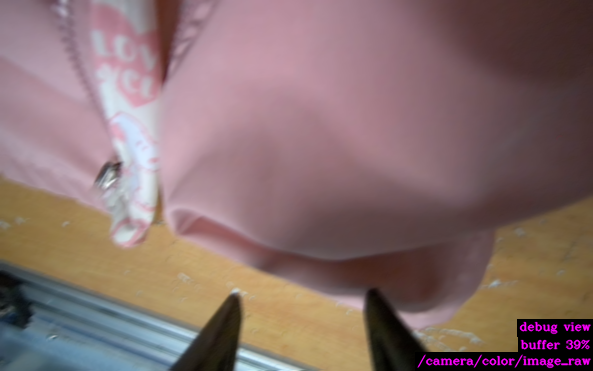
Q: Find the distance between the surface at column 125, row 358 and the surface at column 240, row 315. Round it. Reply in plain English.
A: About 25 centimeters, straight-line.
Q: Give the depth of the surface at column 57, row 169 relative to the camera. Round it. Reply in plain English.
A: 15 centimeters, roughly.
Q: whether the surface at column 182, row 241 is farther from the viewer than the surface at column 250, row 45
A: yes
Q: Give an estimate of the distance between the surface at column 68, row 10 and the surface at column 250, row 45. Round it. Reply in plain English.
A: Best guess: 6 centimeters.
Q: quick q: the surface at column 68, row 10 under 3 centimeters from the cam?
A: no
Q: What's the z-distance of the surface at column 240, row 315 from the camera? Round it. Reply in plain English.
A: Close to 10 centimeters.
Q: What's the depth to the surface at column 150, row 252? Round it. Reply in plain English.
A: The camera is 18 centimeters from the surface at column 150, row 252.
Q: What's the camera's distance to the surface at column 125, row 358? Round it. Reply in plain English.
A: Roughly 24 centimeters.
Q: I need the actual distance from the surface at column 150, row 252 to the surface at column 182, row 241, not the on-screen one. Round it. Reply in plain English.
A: Roughly 4 centimeters in a straight line.
